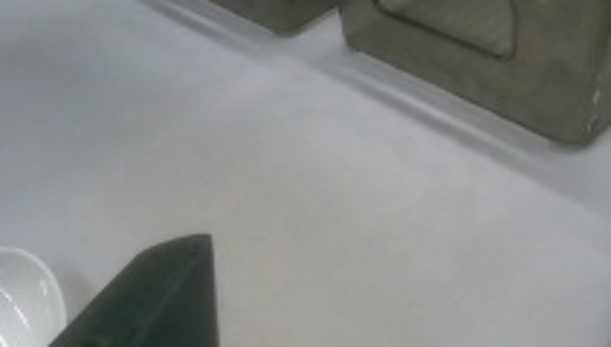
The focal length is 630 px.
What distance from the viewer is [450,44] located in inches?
11.06

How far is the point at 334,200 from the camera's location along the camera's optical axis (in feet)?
0.86

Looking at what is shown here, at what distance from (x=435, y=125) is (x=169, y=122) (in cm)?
13.4

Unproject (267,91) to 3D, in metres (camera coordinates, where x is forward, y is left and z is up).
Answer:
(0.332, 0.018, 0.042)

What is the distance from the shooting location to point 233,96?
335 mm

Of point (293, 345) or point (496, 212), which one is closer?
point (293, 345)

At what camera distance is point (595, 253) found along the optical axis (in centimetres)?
21.7

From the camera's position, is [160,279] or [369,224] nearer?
[160,279]

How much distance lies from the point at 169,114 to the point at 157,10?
119mm

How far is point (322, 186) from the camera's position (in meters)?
0.27

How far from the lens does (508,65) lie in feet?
0.84

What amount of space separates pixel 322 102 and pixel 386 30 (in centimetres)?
4.7

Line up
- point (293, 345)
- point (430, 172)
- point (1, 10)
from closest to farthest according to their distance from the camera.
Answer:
point (293, 345) < point (430, 172) < point (1, 10)

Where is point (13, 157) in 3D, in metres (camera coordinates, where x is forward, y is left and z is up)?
(0.329, 0.145, 0.007)

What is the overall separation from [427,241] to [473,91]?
0.279 feet

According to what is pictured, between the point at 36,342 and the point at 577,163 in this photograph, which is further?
the point at 577,163

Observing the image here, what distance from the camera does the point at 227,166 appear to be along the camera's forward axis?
0.29 metres

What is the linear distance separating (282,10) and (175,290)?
0.981 ft

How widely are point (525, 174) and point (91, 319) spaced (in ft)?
0.70

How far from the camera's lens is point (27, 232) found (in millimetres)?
284

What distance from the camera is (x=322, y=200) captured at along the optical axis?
10.37 inches

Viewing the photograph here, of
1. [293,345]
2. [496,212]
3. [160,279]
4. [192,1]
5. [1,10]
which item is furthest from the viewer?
[1,10]

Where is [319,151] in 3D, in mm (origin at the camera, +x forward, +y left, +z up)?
(289, -7, 9)
